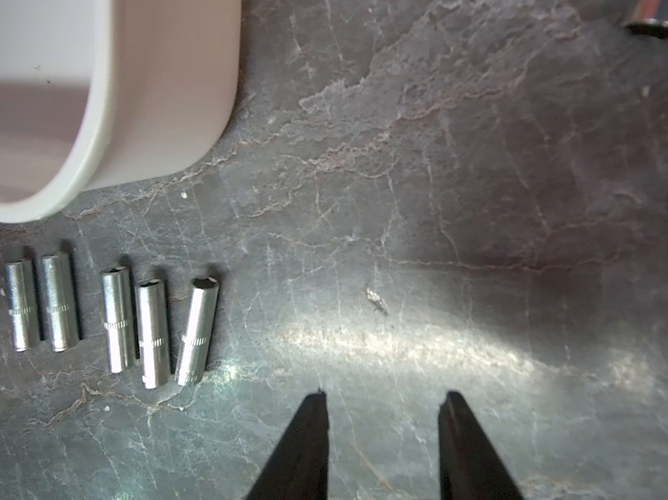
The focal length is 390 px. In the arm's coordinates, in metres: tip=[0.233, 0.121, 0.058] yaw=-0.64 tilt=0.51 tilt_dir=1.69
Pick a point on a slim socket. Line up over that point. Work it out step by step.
Slim socket: at (18, 269)
Spot straight below the gripper: (429, 333)
Error right in the image ≈ -0.223 m
Error up in the image ≈ 0.002 m
Image right, in the arm's axes = (cos(yaw), sin(yaw)) = (cos(-0.64), sin(-0.64)) = (0.802, -0.597)
Image up, in the arm's axes = (-sin(yaw), cos(yaw)) = (0.597, 0.802)
Move = error right × image right + error up × image up = -0.223 × (0.802, -0.597) + 0.002 × (0.597, 0.802) = (-0.178, 0.135) m
New position = tip + move = (0.233, 0.121) + (-0.178, 0.135) = (0.055, 0.256) m
Length of the move = √((-0.178)² + 0.135²) = 0.223 m
Lined up before the move (within 0.02 m)? 0.223 ≥ 0.02, so no
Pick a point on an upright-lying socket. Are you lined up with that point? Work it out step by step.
Upright-lying socket: at (152, 288)
Spot straight below the gripper: (429, 333)
Error right in the image ≈ -0.127 m
Error up in the image ≈ 0.004 m
Image right, in the arm's axes = (cos(yaw), sin(yaw)) = (cos(-0.64), sin(-0.64)) = (0.802, -0.597)
Image up, in the arm's axes = (-sin(yaw), cos(yaw)) = (0.597, 0.802)
Move = error right × image right + error up × image up = -0.127 × (0.802, -0.597) + 0.004 × (0.597, 0.802) = (-0.099, 0.079) m
New position = tip + move = (0.233, 0.121) + (-0.099, 0.079) = (0.134, 0.200) m
Length of the move = √((-0.099)² + 0.079²) = 0.127 m
Lined up (within 0.02 m)? 0.127 ≥ 0.02, so no
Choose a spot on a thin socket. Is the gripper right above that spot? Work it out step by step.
Thin socket: at (206, 286)
Spot straight below the gripper: (429, 333)
Error right in the image ≈ -0.097 m
Error up in the image ≈ 0.008 m
Image right, in the arm's axes = (cos(yaw), sin(yaw)) = (cos(-0.64), sin(-0.64)) = (0.802, -0.597)
Image up, in the arm's axes = (-sin(yaw), cos(yaw)) = (0.597, 0.802)
Move = error right × image right + error up × image up = -0.097 × (0.802, -0.597) + 0.008 × (0.597, 0.802) = (-0.073, 0.064) m
New position = tip + move = (0.233, 0.121) + (-0.073, 0.064) = (0.160, 0.185) m
Length of the move = √((-0.073)² + 0.064²) = 0.097 m
Lined up (within 0.02 m)? 0.097 ≥ 0.02, so no
